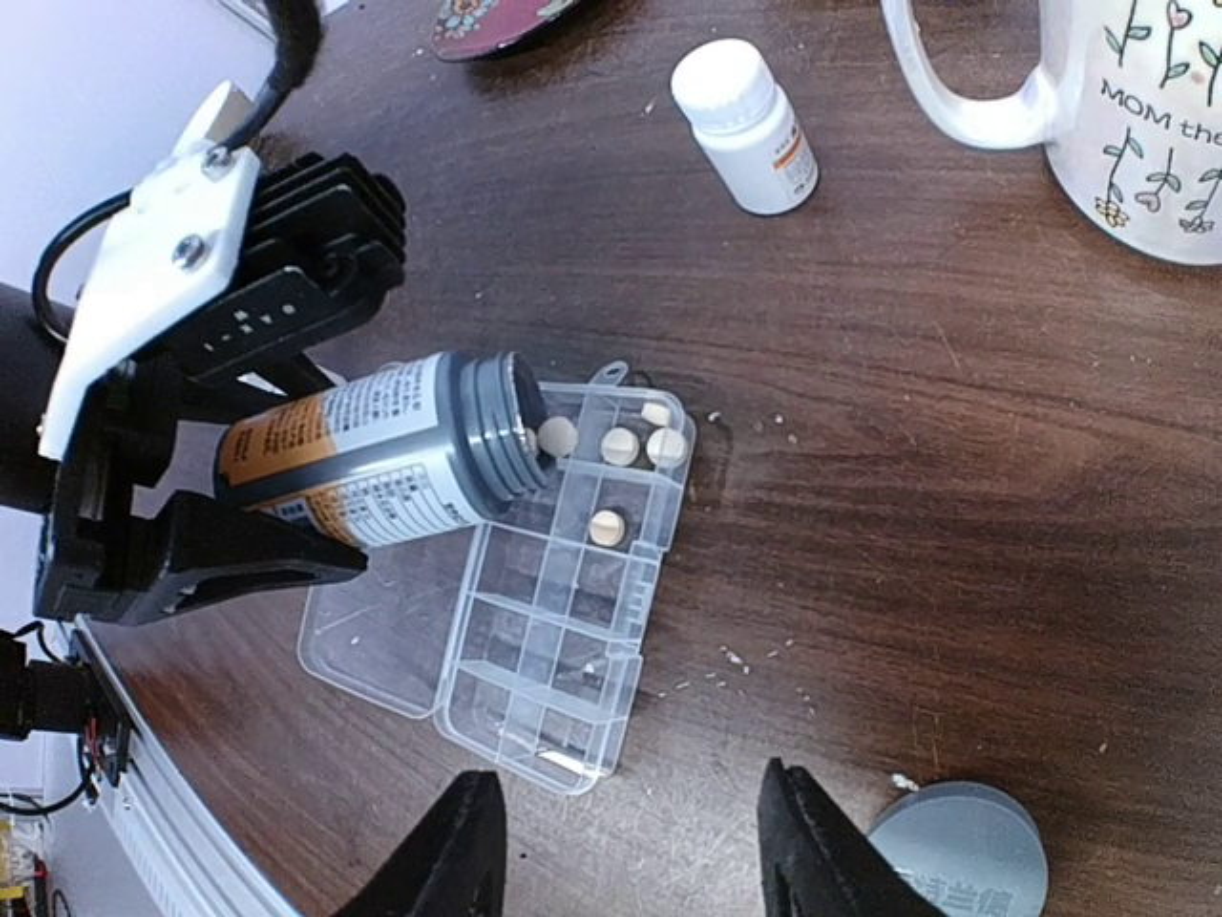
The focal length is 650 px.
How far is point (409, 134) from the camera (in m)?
0.357
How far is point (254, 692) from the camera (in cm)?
29.1
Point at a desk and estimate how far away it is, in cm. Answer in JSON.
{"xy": [917, 478], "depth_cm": 16.8}
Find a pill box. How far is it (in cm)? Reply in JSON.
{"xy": [545, 661], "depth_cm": 20.8}
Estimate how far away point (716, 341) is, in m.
0.212
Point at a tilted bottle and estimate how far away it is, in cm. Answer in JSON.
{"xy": [382, 459], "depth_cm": 16.6}
